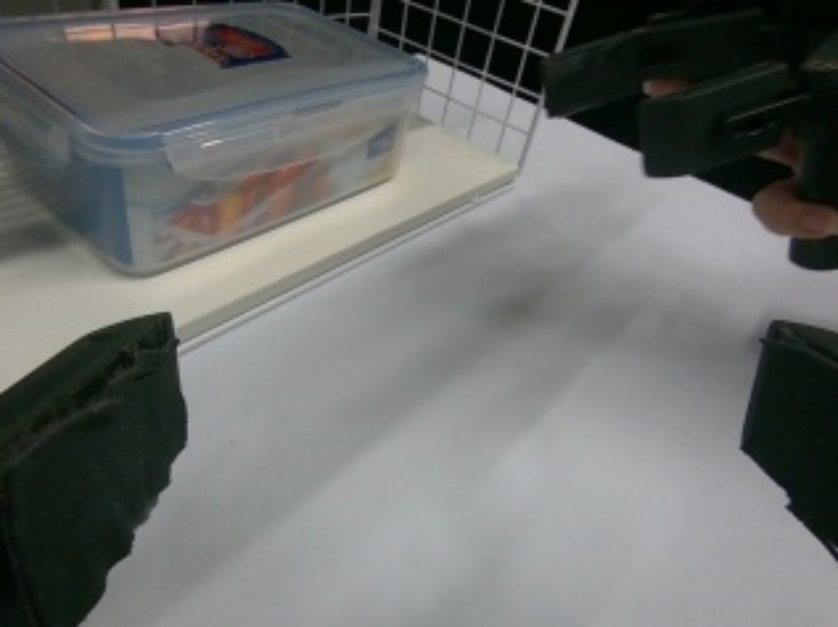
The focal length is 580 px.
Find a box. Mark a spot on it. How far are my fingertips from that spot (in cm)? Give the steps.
Where the fingertips would meet: pixel (458, 356), depth ≈ 11.4 cm
Box: pixel (181, 125), depth ≈ 21.3 cm
Ahead = object depth − fingertip depth = 21.3 − 11.4 = 9.9 cm
Right of the fingertips ≈ -9.5 cm
Down from the fingertips ≈ -7.9 cm
Total distance = √(ahead² + right² + down²) = √(9.9² + (-9.5)² + (-7.9)²) = 15.8 cm
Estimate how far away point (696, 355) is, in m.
0.303
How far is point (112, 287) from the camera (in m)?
0.238
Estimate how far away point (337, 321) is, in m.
0.270
